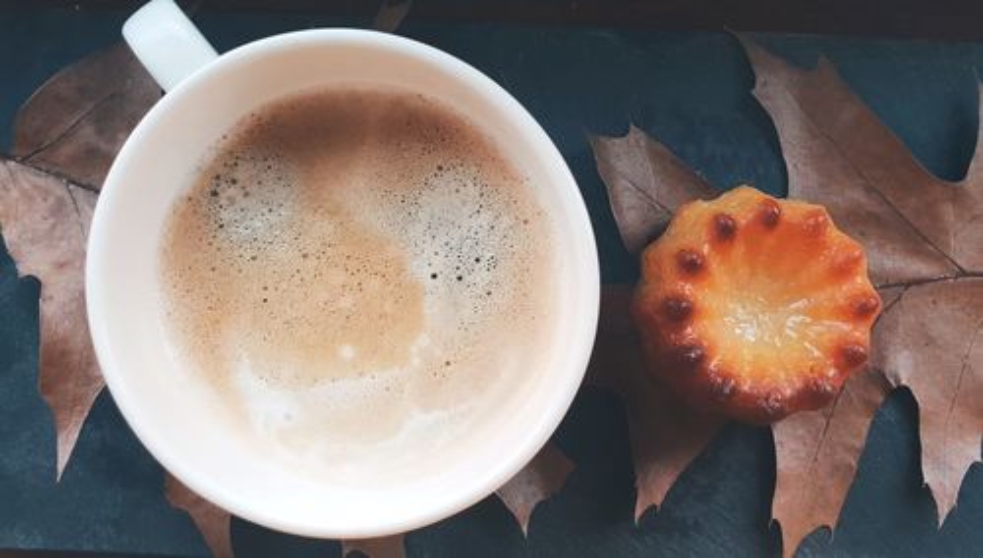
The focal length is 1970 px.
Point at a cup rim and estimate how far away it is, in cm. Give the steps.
Location: (254, 507)
Endpoints: (93, 221), (584, 370)
Size in pixels = √((584 - 93)² + (370 - 221)²) = 513 px
True size ≈ 9.1 cm
Distance from the camera = focal length × true size / size in pixels = 1970 × 9.1 / 513 = 34.9 cm
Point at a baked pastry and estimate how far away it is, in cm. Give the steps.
Location: (755, 305)
Endpoints: (639, 283), (869, 329)
Size in pixels = √((869 - 639)² + (329 - 283)²) = 235 px
True size ≈ 4.5 cm
Distance from the camera = focal length × true size / size in pixels = 1970 × 4.5 / 235 = 37.7 cm
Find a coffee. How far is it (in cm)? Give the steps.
Location: (360, 274)
Endpoints: (164, 250), (553, 297)
Size in pixels = √((553 - 164)² + (297 - 250)²) = 392 px
True size ≈ 7.3 cm
Distance from the camera = focal length × true size / size in pixels = 1970 × 7.3 / 392 = 36.7 cm
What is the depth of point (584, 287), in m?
0.352
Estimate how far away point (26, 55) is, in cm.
40.0
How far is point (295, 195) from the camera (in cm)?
36.7
